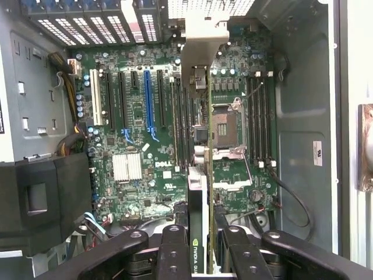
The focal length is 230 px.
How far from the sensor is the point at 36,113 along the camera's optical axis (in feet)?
0.881

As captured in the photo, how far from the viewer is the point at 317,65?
26.2 centimetres

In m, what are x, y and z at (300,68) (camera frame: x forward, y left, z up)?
(0.303, -0.153, 0.100)

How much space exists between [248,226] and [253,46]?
1.005 ft

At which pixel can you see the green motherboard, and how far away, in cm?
[136,169], 36.7 cm

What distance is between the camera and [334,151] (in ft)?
0.773

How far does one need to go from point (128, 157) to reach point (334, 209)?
28.2 centimetres

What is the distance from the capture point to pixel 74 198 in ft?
0.957

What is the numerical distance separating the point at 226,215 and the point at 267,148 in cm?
13.0

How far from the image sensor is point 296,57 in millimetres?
312

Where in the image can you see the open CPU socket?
(224,125)

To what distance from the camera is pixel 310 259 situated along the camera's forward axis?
0.276ft

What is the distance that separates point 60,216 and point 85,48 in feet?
0.831

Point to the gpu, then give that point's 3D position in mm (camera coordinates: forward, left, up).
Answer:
(197, 204), at (134, -7, -36)

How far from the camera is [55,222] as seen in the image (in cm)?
25.5

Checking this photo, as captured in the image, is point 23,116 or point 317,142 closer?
point 23,116

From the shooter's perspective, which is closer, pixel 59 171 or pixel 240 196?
pixel 59 171

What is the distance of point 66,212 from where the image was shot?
270 mm

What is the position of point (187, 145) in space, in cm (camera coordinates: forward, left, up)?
(37.2, -0.1, -0.4)

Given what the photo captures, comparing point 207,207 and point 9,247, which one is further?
point 9,247
